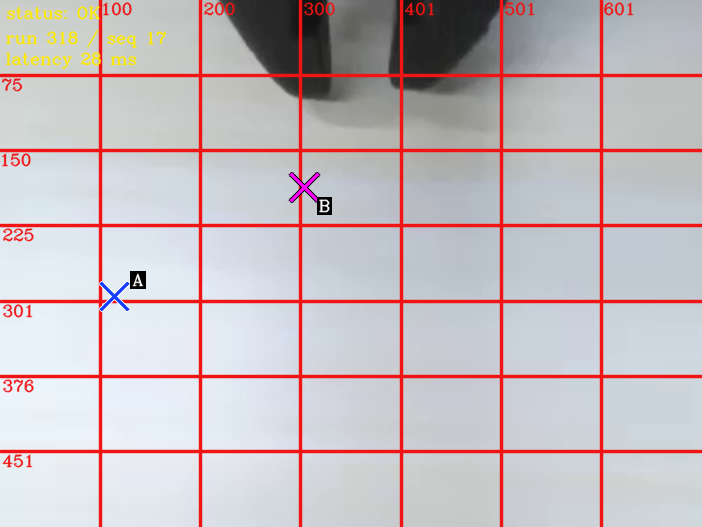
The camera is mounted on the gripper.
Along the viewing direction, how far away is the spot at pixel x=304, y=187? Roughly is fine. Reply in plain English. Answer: Depth: 113 mm.
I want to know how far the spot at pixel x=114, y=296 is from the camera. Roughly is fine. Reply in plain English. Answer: Close to 115 mm.
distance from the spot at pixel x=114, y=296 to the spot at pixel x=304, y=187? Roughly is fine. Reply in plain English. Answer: Just about 34 mm.
